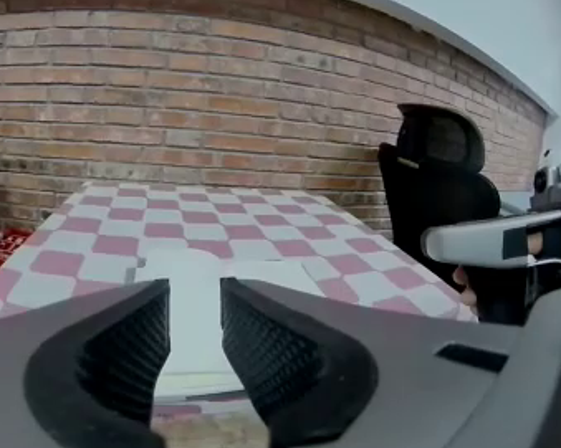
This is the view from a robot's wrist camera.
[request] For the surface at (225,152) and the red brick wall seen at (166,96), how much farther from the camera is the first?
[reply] about 0.151 m
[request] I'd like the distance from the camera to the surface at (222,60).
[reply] about 0.614 m
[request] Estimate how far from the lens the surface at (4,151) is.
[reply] about 0.446 m
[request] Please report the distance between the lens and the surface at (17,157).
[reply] about 0.476 m
